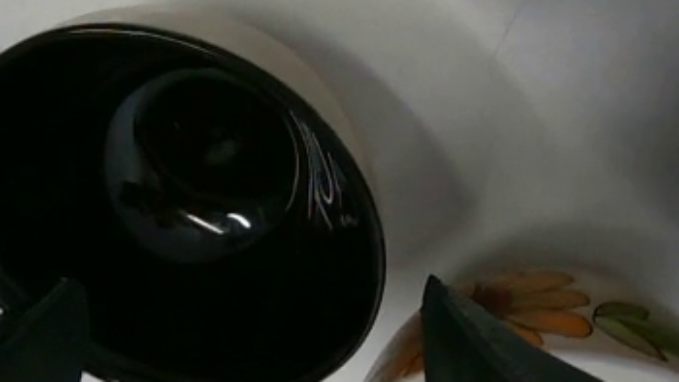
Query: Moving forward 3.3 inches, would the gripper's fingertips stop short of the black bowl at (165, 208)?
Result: no
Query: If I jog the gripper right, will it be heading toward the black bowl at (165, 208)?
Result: no
